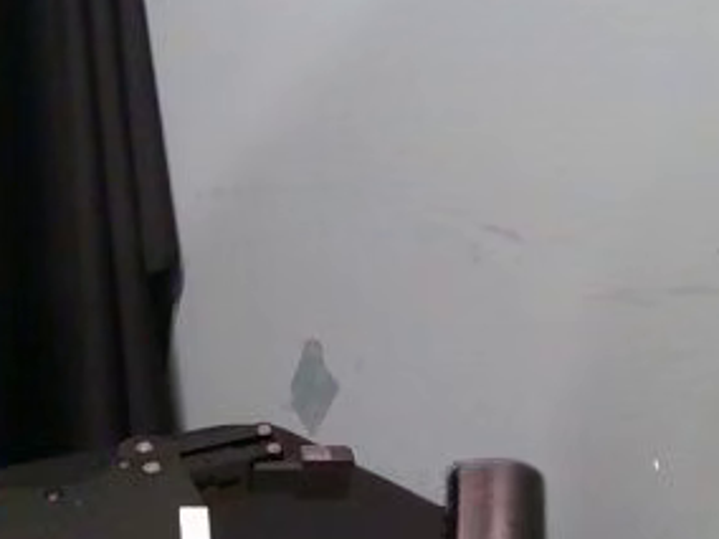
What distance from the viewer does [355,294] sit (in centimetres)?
69.7

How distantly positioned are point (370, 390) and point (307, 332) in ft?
0.273

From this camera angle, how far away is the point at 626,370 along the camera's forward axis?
1.647ft

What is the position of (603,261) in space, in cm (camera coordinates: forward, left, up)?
(50.9, -12.6, 0.4)

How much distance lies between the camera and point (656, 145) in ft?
1.562

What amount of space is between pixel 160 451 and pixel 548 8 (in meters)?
0.325

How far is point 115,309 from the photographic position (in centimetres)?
89.4

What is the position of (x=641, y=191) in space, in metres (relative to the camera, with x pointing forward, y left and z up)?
(0.485, -0.138, 0.038)

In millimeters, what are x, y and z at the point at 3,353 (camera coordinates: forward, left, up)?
(926, 319, -78)

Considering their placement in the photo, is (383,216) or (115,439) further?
(115,439)

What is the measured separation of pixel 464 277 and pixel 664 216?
154 mm

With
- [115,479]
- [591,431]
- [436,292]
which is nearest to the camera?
[115,479]

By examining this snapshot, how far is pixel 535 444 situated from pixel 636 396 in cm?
8.5

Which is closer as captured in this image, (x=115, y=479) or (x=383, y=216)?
(x=115, y=479)

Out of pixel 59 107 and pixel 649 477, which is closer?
pixel 649 477

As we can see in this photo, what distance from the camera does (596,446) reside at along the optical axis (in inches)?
20.57

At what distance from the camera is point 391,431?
68.0 cm

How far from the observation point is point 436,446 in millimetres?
638

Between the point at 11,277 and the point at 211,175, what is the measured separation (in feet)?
0.718

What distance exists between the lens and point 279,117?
752 millimetres

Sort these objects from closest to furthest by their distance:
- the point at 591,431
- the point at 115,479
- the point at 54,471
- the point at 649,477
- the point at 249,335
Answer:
the point at 115,479
the point at 649,477
the point at 591,431
the point at 54,471
the point at 249,335

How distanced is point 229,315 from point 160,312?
10.7 centimetres

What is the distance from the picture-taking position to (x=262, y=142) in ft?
2.548
